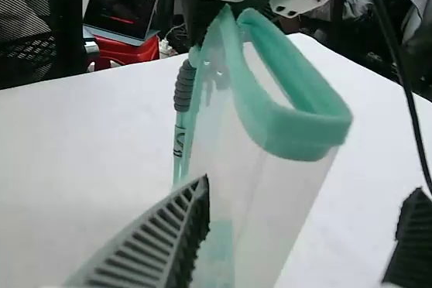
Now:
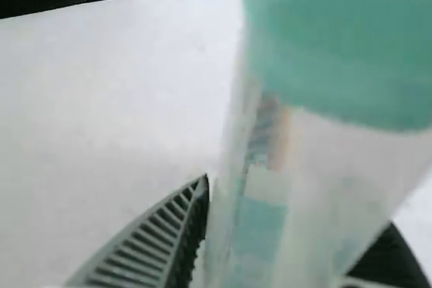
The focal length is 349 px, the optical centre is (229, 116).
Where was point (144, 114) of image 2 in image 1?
[101, 171]
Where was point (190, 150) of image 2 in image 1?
[142, 198]
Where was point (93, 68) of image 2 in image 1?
[55, 135]
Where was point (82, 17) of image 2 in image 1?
[44, 92]
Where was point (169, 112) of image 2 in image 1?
[124, 168]
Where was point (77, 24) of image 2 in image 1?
[39, 98]
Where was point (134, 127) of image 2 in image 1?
[92, 182]
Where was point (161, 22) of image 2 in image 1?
[116, 94]
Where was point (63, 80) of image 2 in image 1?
[27, 146]
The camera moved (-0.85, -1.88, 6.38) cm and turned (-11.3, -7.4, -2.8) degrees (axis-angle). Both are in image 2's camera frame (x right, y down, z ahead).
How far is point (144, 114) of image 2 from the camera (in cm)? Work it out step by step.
Same point in image 1: (101, 171)
Lens distortion: small
With the camera's turn undone = (101, 171) rotated by (11.3, 7.4, 2.8) degrees = (150, 96)
Shift in y = 96 - 114 = -18 px
Pixels from centre = 96 - 116 = -20 px
Depth = (focal length * move down - pixels from centre * move ahead) / shift = (349 * (-1.88) - (-20) * 6.38) / (-18) = (-656.12 - (-127.6)) / (-18) = -528.52 / (-18) = 29.4 cm
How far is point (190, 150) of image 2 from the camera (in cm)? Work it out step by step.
Same point in image 1: (142, 198)
Lens distortion: small
With the camera's turn undone = (142, 198) rotated by (11.3, 7.4, 2.8) degrees = (188, 124)
Shift in y = 124 - 150 = -26 px
Pixels from centre = 124 - 116 = 8 px
Depth = (focal length * move down - pixels from centre * move ahead) / shift = (349 * (-1.88) - 8 * 6.38) / (-26) = (-656.12 - 51.04) / (-26) = -707.16 / (-26) = 27.2 cm
